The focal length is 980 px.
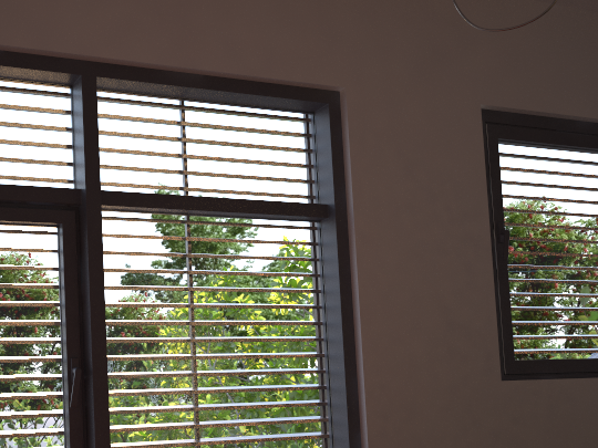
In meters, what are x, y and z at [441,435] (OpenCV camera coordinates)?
(0.62, 0.92, 4.22)

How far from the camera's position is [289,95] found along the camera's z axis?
426 cm

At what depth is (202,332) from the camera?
3972 millimetres

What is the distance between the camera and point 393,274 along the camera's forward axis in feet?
14.0

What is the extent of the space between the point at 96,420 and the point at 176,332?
53 cm

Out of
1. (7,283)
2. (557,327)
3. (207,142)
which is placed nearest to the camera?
(7,283)

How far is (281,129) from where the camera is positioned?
4359 mm

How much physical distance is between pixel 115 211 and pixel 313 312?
0.97 m

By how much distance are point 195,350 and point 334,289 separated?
679mm

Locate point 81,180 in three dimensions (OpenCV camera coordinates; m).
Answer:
(-0.84, -0.17, 3.79)

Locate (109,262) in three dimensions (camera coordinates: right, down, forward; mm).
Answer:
(-749, 152, 3845)

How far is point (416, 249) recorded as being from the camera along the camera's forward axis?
172 inches

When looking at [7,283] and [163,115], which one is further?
[163,115]

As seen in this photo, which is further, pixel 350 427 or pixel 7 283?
pixel 350 427

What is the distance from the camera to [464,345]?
173 inches

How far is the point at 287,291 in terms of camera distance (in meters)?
4.20

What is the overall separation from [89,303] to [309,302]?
40.5 inches

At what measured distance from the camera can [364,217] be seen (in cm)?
426

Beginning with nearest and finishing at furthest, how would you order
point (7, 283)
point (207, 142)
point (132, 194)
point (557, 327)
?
point (7, 283), point (132, 194), point (207, 142), point (557, 327)

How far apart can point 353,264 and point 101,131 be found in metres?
1.19

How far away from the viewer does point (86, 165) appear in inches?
148

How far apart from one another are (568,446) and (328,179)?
1.69m
